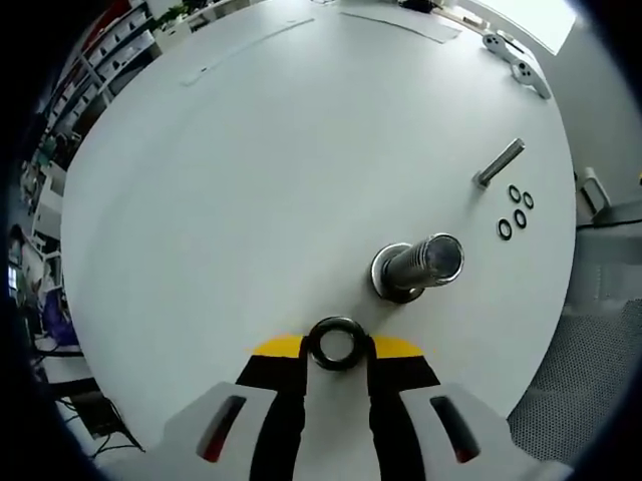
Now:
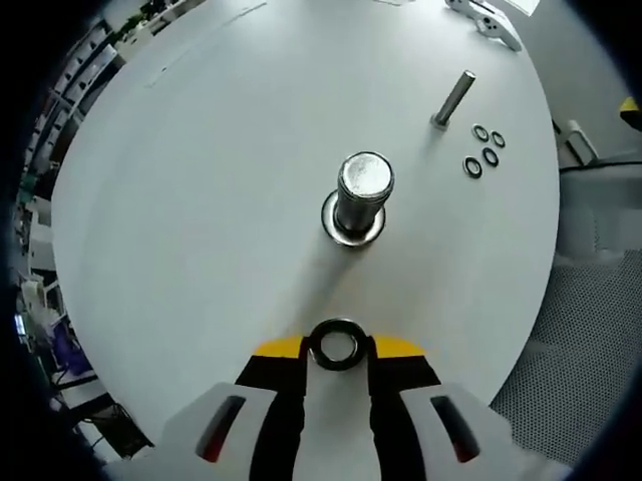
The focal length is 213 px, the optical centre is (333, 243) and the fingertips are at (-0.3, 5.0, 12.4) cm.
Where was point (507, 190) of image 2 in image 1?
[530, 252]
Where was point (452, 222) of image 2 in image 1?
[481, 282]
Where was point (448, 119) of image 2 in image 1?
[490, 180]
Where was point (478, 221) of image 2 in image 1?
[503, 282]
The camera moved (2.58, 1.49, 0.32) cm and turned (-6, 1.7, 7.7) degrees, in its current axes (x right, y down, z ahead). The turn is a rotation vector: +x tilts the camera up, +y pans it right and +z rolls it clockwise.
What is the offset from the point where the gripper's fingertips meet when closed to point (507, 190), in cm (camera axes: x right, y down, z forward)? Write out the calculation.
Same point in image 1: (530, 252)
Lens distortion: too large to triangulate
Depth ≈ 13.4 cm
Right of the camera ≈ 15.0 cm
Down from the camera ≈ -4.6 cm
From the fingertips = (right, down, depth) - fingertips = (15.0, -4.6, 13.4) - (-0.3, 5.0, 12.4) = (15.3, -9.6, 1.0) cm
Between the fingers? no
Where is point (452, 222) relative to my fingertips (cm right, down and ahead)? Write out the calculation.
Same point in image 1: (481, 282)
Lens distortion: too large to triangulate
Depth ≈ 13.1 cm
Right of the camera ≈ 8.3 cm
Down from the camera ≈ -1.4 cm
From the fingertips = (right, down, depth) - fingertips = (8.3, -1.4, 13.1) - (-0.3, 5.0, 12.4) = (8.6, -6.4, 0.7) cm
Between the fingers? no
